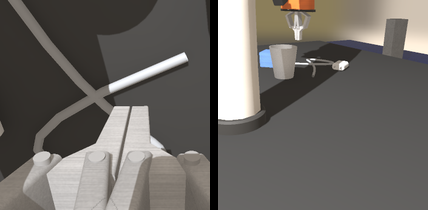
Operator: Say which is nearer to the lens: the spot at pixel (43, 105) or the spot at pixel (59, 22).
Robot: the spot at pixel (59, 22)
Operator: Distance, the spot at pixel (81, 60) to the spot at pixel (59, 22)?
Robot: 2.6 centimetres
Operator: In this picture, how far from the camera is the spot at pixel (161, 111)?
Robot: 19.2 centimetres
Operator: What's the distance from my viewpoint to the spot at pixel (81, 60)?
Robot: 18.6 centimetres
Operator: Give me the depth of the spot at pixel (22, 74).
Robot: 19.9 centimetres
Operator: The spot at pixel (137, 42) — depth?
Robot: 17.2 centimetres
